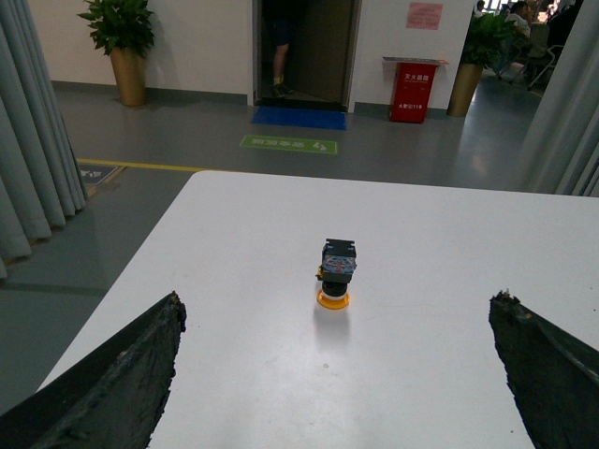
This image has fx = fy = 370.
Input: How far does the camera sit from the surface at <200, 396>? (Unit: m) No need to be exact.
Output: Looks like 0.32 metres.
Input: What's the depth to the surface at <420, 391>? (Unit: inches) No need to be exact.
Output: About 13 inches.
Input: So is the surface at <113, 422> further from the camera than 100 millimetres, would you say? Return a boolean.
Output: false
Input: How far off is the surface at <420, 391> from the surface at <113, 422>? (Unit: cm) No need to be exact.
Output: Somewhere around 32 centimetres.
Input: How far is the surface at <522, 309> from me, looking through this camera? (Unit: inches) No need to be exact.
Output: I'd say 4 inches.
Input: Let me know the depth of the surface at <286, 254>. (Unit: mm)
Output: Looks like 512 millimetres.
